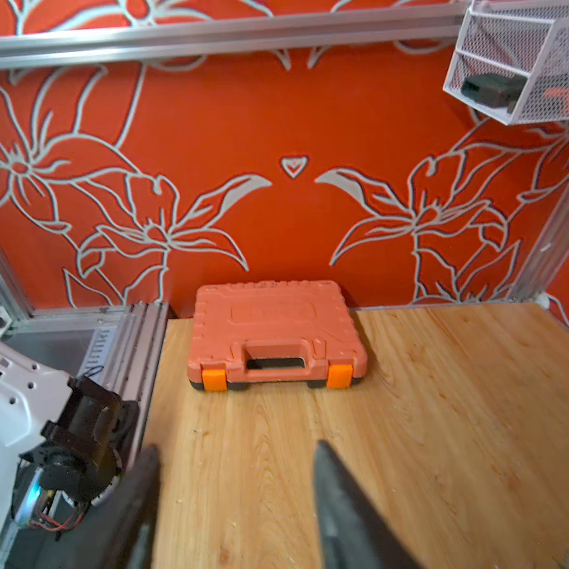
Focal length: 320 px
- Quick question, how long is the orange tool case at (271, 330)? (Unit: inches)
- ~10.3 inches
